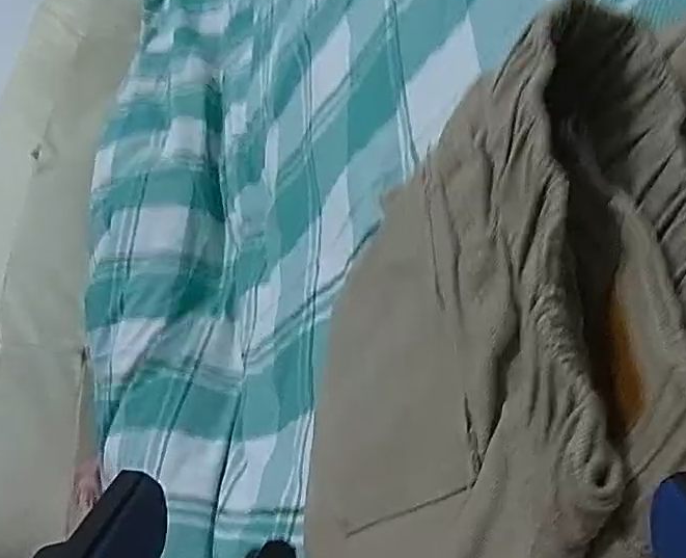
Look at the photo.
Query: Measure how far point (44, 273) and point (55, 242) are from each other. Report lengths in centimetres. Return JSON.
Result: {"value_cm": 7.1}
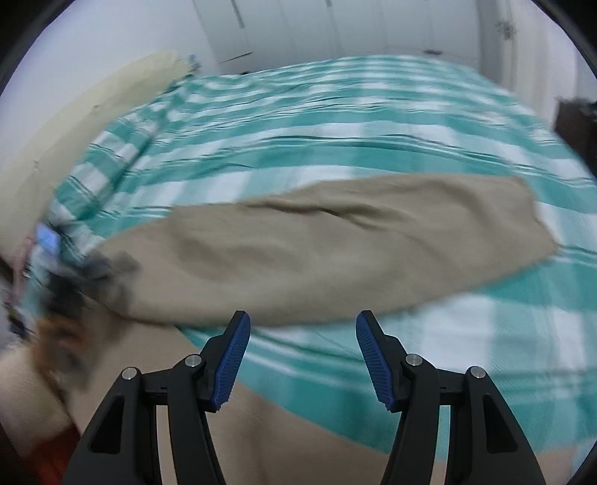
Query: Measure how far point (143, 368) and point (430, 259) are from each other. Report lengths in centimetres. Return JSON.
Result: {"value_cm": 34.4}
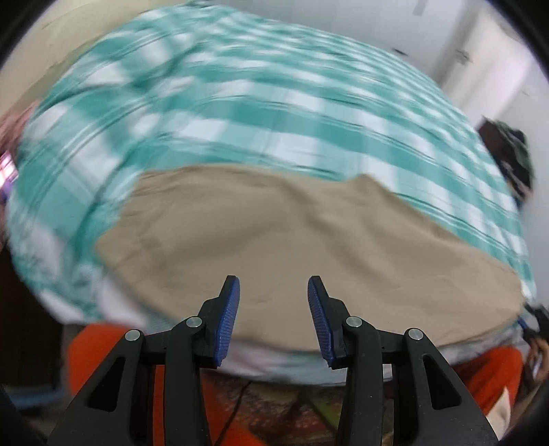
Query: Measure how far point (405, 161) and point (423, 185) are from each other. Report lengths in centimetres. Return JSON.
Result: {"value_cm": 6.7}
